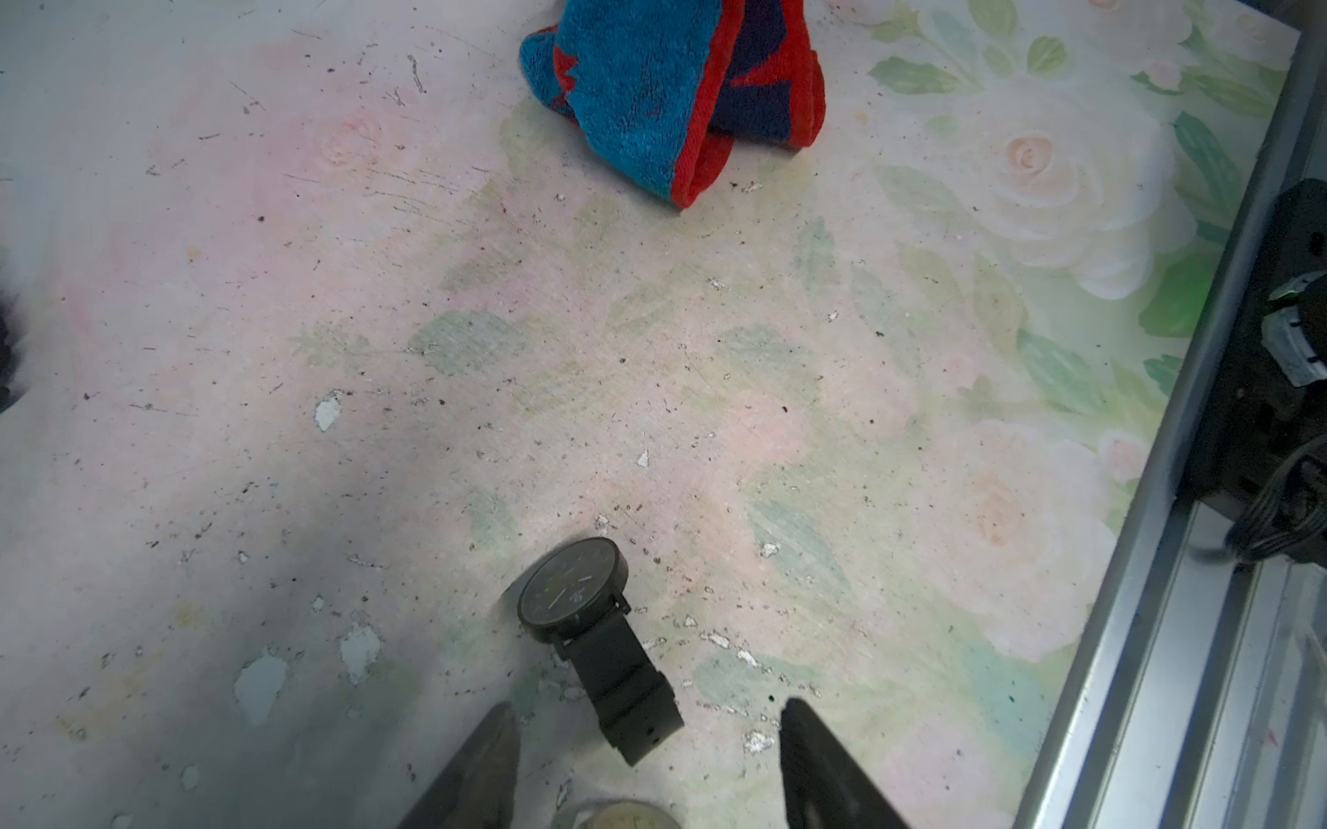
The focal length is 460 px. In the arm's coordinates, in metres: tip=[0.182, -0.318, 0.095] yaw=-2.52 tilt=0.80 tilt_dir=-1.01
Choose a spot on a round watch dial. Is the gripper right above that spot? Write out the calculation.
Round watch dial: at (560, 588)
Spot straight below the gripper: (640, 680)
Gap right in the image ~ -0.027 m
Gap up in the image ~ 0.024 m
Image right, in the arm's axes = (cos(yaw), sin(yaw)) = (cos(-2.52), sin(-2.52)) = (-0.813, -0.582)
Image up, in the arm's axes = (-sin(yaw), cos(yaw)) = (0.582, -0.813)
Move = gap right * image right + gap up * image up = -0.027 * (-0.813, -0.582) + 0.024 * (0.582, -0.813) = (0.036, -0.004) m
New position = tip + move = (0.182, -0.318) + (0.036, -0.004) = (0.218, -0.322) m
Distance to move = sqrt(0.036**2 + (-0.004)**2) = 0.036 m
Lined up (within 0.02 m)? 0.036 >= 0.02, so no
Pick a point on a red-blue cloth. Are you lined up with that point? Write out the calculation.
Red-blue cloth: at (670, 76)
Spot straight below the gripper: (640, 680)
Gap right in the image ~ 0.011 m
Gap up in the image ~ 0.217 m
Image right, in the arm's axes = (cos(yaw), sin(yaw)) = (cos(-2.52), sin(-2.52)) = (-0.813, -0.582)
Image up, in the arm's axes = (-sin(yaw), cos(yaw)) = (0.582, -0.813)
Move = gap right * image right + gap up * image up = 0.011 * (-0.813, -0.582) + 0.217 * (0.582, -0.813) = (0.117, -0.183) m
New position = tip + move = (0.182, -0.318) + (0.117, -0.183) = (0.299, -0.501) m
Distance to move = sqrt(0.117**2 + (-0.183)**2) = 0.217 m
Lined up (within 0.02 m)? 0.217 >= 0.02, so no
